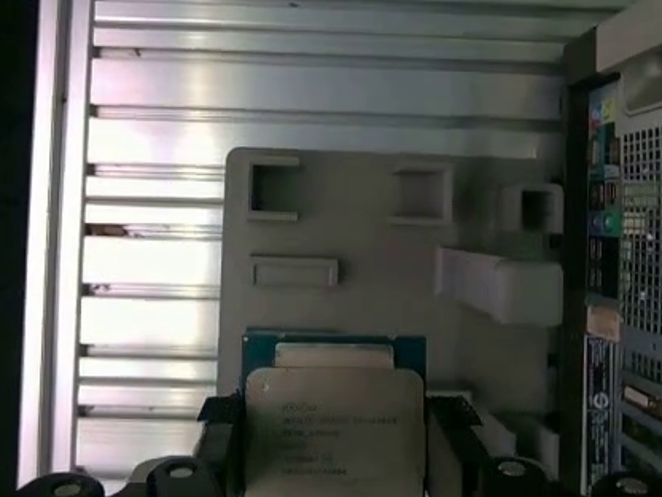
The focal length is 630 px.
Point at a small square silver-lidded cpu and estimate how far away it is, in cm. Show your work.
Location: (334, 457)
Endpoints: (247, 450), (424, 450)
Size in pixels = 424 - 247 = 177 px
Physical size ≈ 4.0 cm
Depth = focal length × physical size / size in pixels = 630 × 4.0 / 177 = 14.2 cm
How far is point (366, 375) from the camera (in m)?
0.146
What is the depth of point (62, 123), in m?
0.427
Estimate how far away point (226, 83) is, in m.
0.426
